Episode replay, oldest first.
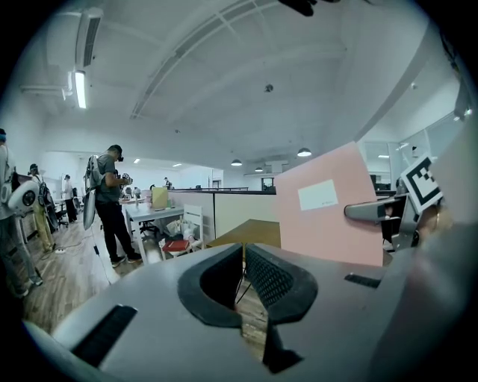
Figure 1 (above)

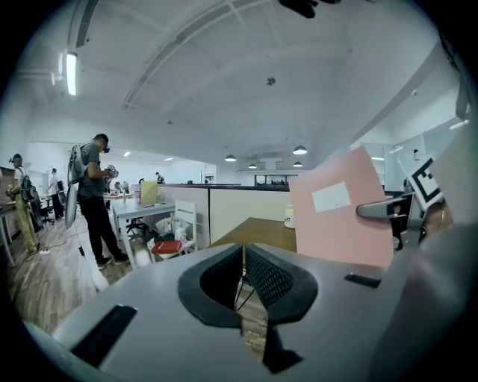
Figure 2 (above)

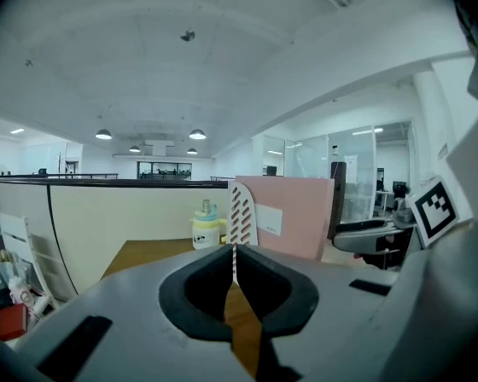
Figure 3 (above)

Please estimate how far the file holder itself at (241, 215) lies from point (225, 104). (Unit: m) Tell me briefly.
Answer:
I get 4.34 m.
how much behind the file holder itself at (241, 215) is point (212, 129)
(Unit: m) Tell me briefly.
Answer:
Estimated 4.63 m.
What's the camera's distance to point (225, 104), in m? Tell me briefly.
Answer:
3.59 m.
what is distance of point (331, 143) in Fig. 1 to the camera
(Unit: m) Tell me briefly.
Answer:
About 3.31 m.
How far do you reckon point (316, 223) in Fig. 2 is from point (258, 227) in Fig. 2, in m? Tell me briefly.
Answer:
Roughly 0.57 m in a straight line.
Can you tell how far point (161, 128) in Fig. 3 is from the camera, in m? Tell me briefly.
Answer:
That's 4.55 m.
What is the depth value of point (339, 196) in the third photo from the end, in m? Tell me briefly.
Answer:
0.20 m or so.
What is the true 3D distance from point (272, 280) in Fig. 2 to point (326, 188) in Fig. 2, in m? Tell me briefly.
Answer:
About 0.27 m, straight-line.
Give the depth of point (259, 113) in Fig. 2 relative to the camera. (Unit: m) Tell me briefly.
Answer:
About 3.34 m from the camera.
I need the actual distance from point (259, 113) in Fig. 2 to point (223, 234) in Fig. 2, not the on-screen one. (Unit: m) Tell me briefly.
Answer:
~3.82 m
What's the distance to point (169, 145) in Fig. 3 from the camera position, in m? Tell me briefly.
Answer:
It's about 5.19 m away.
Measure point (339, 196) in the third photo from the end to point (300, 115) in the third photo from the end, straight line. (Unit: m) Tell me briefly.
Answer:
4.22 m or so.
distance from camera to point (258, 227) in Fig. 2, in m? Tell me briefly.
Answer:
0.79 m or so.
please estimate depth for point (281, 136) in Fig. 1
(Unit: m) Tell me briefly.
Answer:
Close to 4.49 m.
